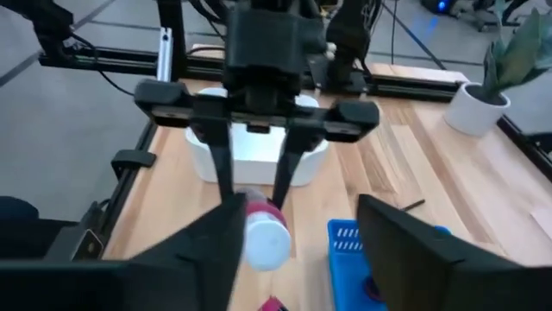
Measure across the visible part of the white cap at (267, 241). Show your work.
True size ≈ 2.7 cm
Endpoints: (267, 219), (267, 270)
Size in the image = 270 - 219 = 51 px
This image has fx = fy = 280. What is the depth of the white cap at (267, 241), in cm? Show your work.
Depth = focal length · true size / size in the image = 280 · 2.7 / 51 = 14.8 cm
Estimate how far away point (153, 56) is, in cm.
64.3
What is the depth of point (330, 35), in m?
0.564
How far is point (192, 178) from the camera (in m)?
0.427
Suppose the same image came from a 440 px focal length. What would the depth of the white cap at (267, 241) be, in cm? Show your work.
Depth = focal length · true size / size in the image = 440 · 2.7 / 51 = 23.3 cm
